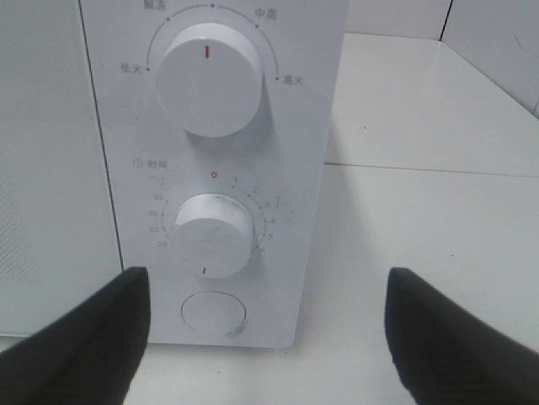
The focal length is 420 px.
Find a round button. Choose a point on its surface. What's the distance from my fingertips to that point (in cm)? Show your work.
Where the fingertips would meet: at (270, 295), depth ≈ 12.0 cm
Round button: at (213, 315), depth ≈ 23.1 cm
Ahead = object depth - fingertip depth = 23.1 - 12.0 = 11.1 cm
Right of the fingertips ≈ -3.1 cm
Down from the fingertips ≈ 3.9 cm
Straight-line distance = sqrt(ahead^2 + right^2 + down^2) = sqrt(11.1^2 + (-3.1)^2 + 3.9^2) = 12.2 cm
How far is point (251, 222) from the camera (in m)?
0.191
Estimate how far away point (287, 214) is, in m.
0.196
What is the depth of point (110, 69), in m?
0.159
